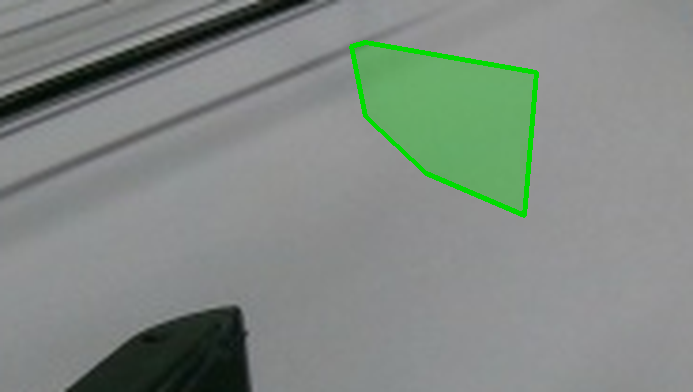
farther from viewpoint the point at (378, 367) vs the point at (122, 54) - the point at (122, 54)
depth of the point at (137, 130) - 0.22m
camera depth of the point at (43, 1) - 0.26m
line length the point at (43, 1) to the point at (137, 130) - 0.06m
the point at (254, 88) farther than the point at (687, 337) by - 0.06m
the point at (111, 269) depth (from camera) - 0.19m
